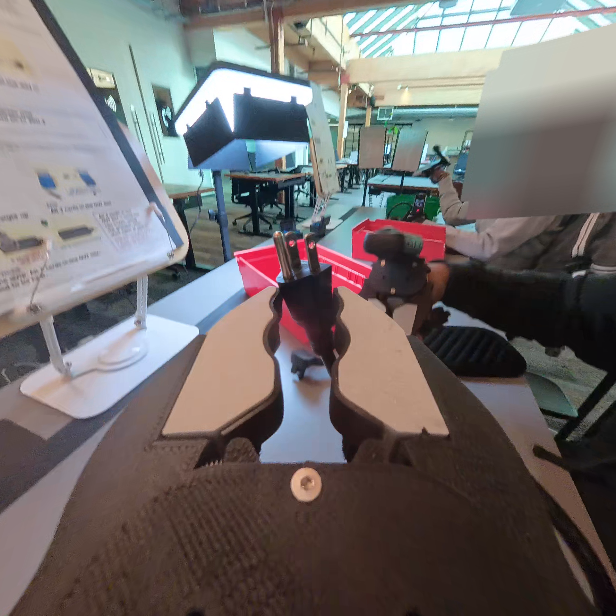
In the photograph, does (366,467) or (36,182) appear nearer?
(366,467)

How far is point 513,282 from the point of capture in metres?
0.369

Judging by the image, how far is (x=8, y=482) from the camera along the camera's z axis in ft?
0.922

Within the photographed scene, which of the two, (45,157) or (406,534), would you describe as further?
(45,157)

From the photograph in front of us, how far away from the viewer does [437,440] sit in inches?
2.43

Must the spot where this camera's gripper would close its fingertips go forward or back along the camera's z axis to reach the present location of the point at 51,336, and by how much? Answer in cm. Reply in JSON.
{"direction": "forward", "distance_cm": 20.3}

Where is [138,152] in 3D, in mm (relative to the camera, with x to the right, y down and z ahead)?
(-283, -261, 432)

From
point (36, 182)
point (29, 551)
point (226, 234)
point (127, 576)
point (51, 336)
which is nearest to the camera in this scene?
point (127, 576)

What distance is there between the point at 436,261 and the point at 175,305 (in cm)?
55.3

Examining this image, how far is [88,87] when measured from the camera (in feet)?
1.247

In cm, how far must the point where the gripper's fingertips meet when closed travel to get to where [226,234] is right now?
76.8

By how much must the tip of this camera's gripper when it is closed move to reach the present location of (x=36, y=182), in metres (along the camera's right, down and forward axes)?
(-0.325, -0.141, 0.165)

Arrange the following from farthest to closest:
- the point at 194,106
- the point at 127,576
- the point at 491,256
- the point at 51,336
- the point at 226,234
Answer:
the point at 491,256 → the point at 226,234 → the point at 194,106 → the point at 51,336 → the point at 127,576

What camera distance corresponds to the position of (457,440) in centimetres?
6.2

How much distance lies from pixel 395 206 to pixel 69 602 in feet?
5.510

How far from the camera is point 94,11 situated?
3581 millimetres

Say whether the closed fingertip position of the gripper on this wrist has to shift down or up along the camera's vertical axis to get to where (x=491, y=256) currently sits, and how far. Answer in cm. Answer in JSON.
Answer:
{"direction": "up", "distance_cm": 17.3}

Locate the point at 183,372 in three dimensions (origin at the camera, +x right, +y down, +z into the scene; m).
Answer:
(-0.038, 0.020, 0.078)

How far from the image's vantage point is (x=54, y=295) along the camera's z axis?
29.7 cm

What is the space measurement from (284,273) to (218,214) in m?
0.760

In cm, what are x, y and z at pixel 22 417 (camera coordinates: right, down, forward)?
(-38.4, 14.8, 34.9)

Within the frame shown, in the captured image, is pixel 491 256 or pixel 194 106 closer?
pixel 194 106

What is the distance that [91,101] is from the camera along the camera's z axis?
379 millimetres

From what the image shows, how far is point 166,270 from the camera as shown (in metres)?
2.511

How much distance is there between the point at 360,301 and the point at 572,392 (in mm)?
1867

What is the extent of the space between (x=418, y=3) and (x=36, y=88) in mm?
5436

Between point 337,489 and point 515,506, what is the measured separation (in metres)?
0.035
